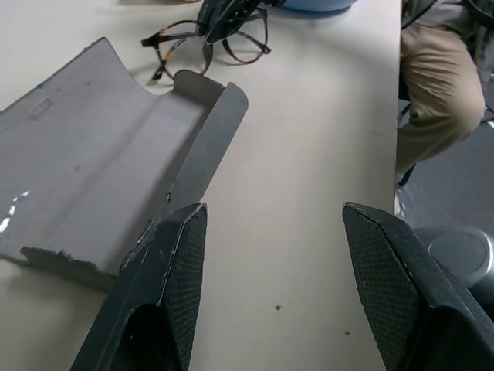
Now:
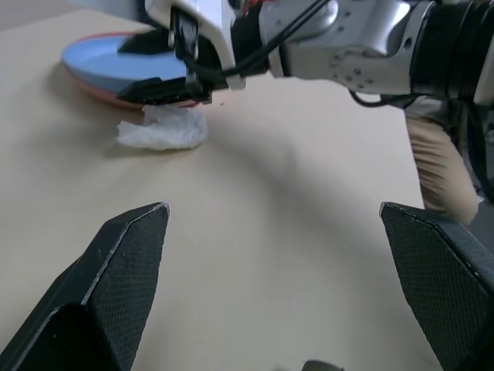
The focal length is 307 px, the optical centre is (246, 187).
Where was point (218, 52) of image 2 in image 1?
out of view
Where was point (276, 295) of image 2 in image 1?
[256, 91]
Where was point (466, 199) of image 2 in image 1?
[474, 104]
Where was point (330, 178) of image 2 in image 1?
[316, 30]
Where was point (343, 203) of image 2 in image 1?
[324, 46]
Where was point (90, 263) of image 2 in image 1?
on the gripper
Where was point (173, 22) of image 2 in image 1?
out of view
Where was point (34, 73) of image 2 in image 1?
out of view
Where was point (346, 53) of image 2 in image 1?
out of view
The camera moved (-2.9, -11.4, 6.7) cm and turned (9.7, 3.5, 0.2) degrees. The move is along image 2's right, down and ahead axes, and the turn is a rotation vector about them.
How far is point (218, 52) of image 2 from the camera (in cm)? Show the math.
In image 1: out of view, so can't triangulate
Depth by eye: about 23.4 cm
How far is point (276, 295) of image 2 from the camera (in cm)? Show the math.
In image 1: (256, 91)
Lens distortion: small
Corrected for the turn = (256, 91) rotated by (-9.7, -3.5, -0.2) degrees = (237, 146)
Disparity in y = 146 - 295 = -149 px
Pixels from centre = 146 - 187 = -41 px
Depth = (focal length * move down - pixels from centre * move ahead) / disparity = (307 * (-11.4) - (-41) * 6.7) / (-149) = (-3499.8 - (-274.7)) / (-149) = -3225.1 / (-149) = 21.6 cm
